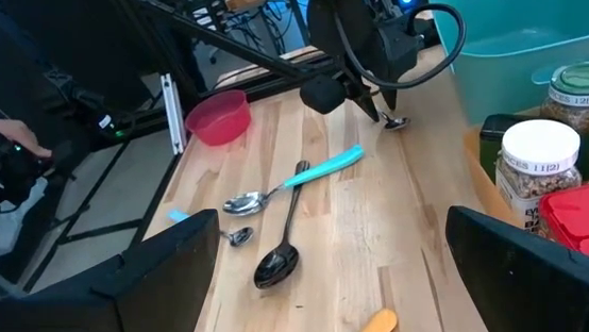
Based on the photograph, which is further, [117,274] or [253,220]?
[253,220]

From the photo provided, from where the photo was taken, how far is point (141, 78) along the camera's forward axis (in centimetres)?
373.7

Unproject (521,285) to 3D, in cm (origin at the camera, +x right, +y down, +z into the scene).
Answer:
(5.0, 2.6, 7.4)

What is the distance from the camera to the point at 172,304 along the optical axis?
78 millimetres

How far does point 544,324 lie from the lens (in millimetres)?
68

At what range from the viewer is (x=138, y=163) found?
2623mm

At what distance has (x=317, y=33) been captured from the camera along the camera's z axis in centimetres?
33.5

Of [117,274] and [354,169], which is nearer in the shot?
[117,274]

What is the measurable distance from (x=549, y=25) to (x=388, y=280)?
0.45 meters

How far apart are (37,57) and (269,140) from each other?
1.637ft

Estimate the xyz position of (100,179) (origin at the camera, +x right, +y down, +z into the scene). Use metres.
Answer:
(-1.463, 0.100, 2.661)

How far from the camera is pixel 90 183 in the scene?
2.67 meters

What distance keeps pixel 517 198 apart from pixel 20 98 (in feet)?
10.35

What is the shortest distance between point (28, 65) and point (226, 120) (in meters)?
0.41

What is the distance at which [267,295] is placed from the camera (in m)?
0.35

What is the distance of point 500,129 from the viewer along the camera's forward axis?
28.1cm

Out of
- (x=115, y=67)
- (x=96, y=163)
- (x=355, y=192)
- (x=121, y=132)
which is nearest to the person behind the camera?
(x=355, y=192)

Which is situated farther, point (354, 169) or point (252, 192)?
point (252, 192)

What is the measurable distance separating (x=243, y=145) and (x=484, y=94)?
1.209ft

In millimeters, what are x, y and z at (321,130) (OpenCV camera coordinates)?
(42, -55, 530)

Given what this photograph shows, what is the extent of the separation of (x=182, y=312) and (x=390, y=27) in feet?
1.25

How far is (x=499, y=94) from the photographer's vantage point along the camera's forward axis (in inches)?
12.85

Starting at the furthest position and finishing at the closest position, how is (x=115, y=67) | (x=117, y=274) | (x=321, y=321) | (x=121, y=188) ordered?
(x=115, y=67), (x=121, y=188), (x=321, y=321), (x=117, y=274)
